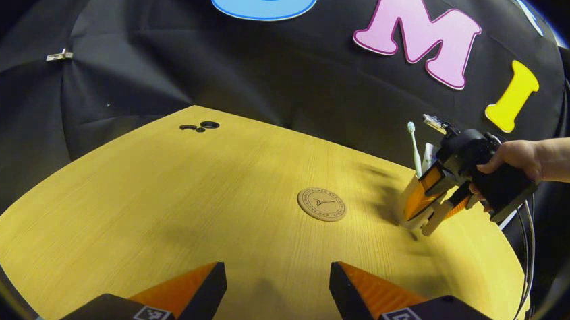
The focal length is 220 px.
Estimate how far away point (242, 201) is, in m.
0.32
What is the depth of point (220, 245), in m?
0.24
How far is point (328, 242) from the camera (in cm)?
28.5
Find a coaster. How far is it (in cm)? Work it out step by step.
Location: (322, 204)
Edge pixels: (298, 192), (344, 215)
Span in pixels = sqrt((344 - 298)^2 + (215 - 192)^2) = 51 px
True span ≈ 9.0 cm
Depth = focal length * true span / span in pixels = 220 * 9.0 / 51 = 38.8 cm
